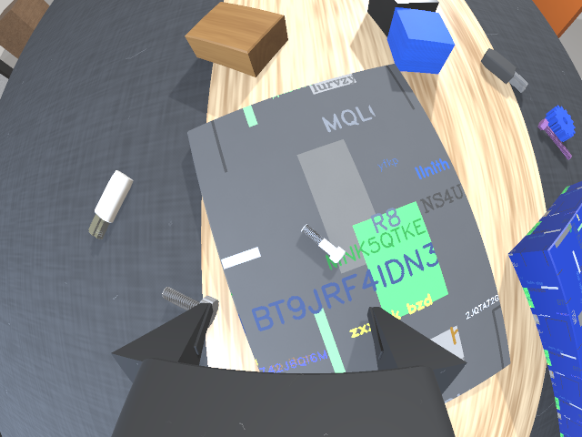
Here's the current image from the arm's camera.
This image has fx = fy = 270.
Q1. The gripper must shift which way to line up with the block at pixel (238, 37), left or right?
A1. left

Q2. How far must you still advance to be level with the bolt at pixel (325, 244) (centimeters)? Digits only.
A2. 1.9

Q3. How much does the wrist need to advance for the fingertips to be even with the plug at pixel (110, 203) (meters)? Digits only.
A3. 0.049

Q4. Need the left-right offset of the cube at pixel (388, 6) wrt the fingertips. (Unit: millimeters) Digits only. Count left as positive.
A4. -69

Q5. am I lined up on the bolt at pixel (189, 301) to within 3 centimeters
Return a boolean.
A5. false

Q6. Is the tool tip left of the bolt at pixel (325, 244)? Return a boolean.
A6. true

